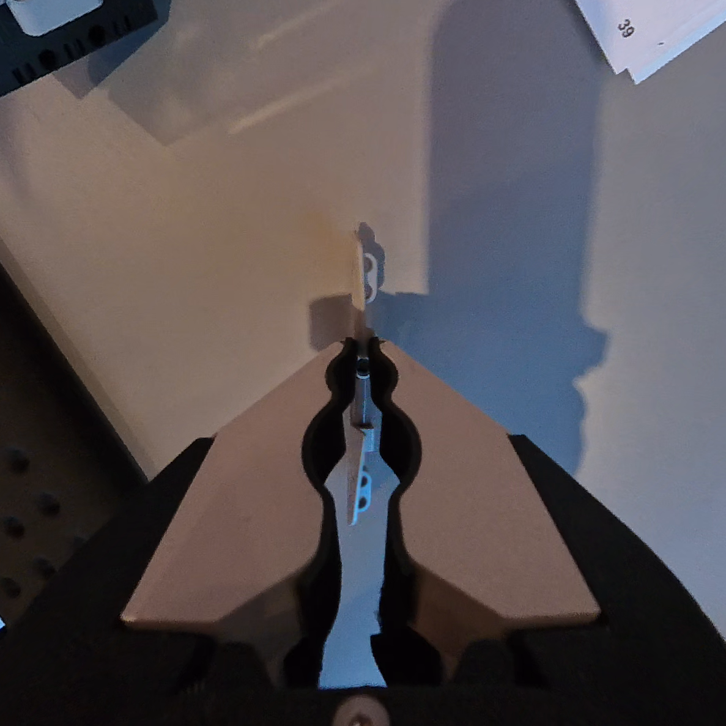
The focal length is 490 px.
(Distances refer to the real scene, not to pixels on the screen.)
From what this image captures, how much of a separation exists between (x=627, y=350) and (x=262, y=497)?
0.126 meters

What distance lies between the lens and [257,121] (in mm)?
168

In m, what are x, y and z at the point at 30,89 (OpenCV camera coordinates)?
(-0.120, -0.097, 0.185)

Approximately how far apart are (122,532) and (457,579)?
0.168 feet

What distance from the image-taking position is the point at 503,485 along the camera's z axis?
0.274 feet

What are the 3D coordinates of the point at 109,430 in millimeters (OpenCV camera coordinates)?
(-106, 30, 207)

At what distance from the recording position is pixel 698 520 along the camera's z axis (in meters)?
0.158

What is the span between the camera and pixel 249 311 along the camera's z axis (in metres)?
0.182

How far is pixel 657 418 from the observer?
15.5cm

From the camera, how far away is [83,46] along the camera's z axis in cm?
15.4

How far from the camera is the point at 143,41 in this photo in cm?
17.1

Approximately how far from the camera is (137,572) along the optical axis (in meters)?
0.069

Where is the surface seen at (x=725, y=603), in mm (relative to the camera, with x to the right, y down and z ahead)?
(122, 82, 161)

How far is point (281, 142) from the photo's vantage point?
0.167 m
